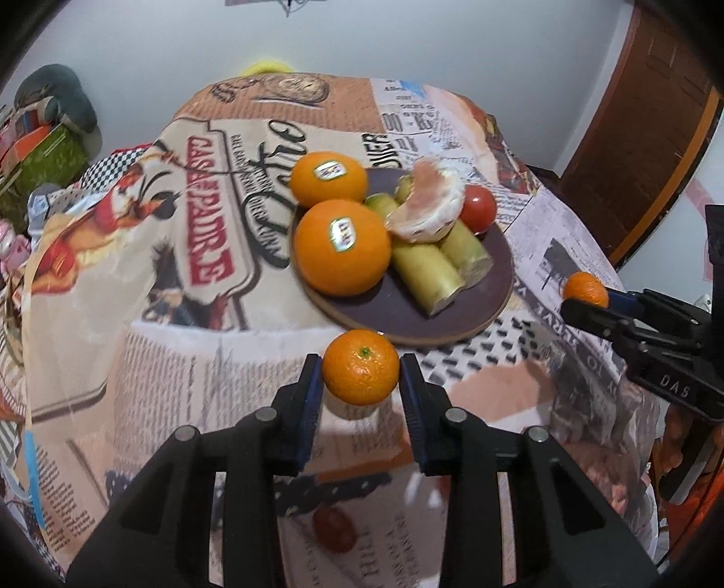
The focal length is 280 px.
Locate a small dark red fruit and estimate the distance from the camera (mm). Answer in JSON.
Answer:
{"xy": [335, 529], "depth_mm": 98}

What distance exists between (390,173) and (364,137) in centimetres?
15.5

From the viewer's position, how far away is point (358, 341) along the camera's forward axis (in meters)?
0.11

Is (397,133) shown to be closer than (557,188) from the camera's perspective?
Yes

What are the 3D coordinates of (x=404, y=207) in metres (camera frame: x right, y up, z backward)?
(0.031, 0.063, -0.199)

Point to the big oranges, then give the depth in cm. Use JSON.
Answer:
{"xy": [342, 247], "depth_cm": 15.7}

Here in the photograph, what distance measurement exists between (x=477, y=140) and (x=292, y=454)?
478 mm

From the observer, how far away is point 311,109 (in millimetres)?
378

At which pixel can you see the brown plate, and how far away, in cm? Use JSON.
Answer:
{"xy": [453, 326], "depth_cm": 18.9}

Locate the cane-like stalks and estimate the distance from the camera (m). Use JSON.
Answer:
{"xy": [428, 276], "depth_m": 0.182}

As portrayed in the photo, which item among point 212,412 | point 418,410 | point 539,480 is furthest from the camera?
point 212,412

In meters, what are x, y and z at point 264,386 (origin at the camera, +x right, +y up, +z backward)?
(-0.060, -0.058, -0.156)

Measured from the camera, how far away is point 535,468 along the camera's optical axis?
0.05 metres

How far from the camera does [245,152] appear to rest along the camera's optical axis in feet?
0.99

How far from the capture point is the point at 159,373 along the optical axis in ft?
0.46

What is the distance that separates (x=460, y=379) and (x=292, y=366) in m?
0.11

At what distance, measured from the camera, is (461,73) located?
3.333ft

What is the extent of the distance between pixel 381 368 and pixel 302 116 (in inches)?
15.95

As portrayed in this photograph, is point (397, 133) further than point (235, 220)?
Yes

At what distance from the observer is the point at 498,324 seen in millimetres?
205

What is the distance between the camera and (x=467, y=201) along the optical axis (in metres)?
0.22
